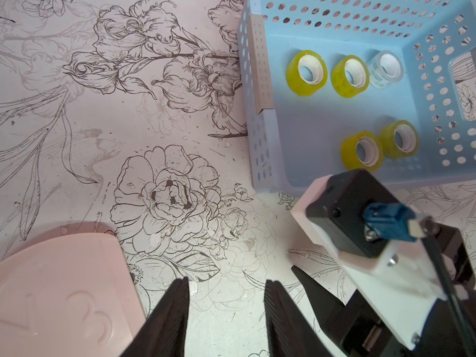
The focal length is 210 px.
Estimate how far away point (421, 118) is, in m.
0.305
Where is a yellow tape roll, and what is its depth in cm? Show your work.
Position in the image: (309, 60)
Edges: (291, 89), (322, 58)
Size in pixels = sqrt((322 - 291)^2 + (89 - 58)^2) = 44 px
True size ≈ 5.1 cm
Depth = focal length * true size / size in pixels = 210 * 5.1 / 44 = 24.3 cm
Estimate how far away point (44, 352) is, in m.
0.174
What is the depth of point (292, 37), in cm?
28.2
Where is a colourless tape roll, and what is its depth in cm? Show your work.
Position in the image: (385, 66)
Edges: (378, 53), (390, 85)
Size in pixels = sqrt((390 - 378)^2 + (85 - 53)^2) = 34 px
True size ≈ 4.5 cm
Depth = focal length * true size / size in pixels = 210 * 4.5 / 34 = 27.8 cm
